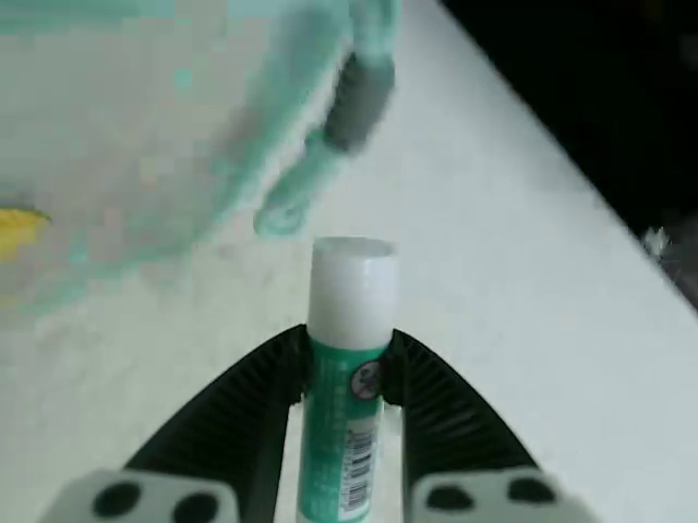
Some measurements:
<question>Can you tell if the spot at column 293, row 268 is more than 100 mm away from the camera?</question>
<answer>Yes.</answer>
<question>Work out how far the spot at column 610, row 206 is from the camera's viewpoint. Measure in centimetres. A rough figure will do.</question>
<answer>Its depth is about 43 cm.</answer>
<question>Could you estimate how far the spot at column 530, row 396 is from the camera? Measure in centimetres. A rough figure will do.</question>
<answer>Maybe 35 cm.</answer>
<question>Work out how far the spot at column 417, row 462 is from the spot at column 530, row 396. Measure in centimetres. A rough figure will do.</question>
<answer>29 cm or so.</answer>
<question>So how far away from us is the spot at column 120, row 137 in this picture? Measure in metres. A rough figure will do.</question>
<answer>I'd say 0.29 m.</answer>
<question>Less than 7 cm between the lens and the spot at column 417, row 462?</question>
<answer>No.</answer>
